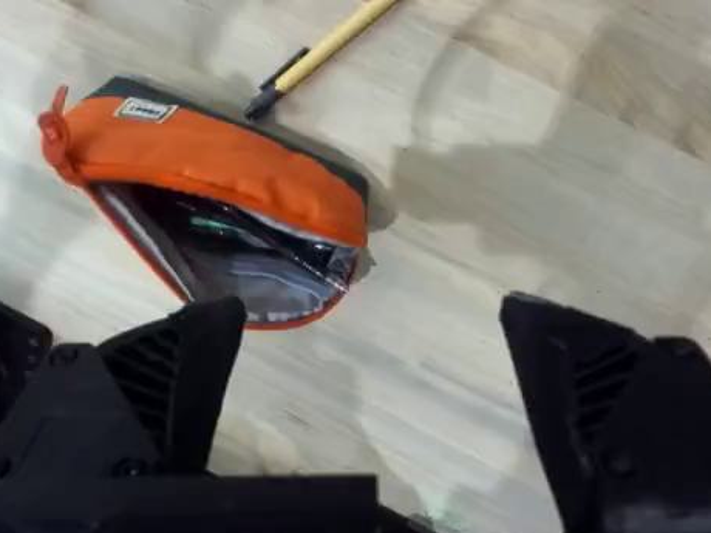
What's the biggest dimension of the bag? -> 208 mm
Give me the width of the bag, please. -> 113 mm
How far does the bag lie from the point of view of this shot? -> 332 mm
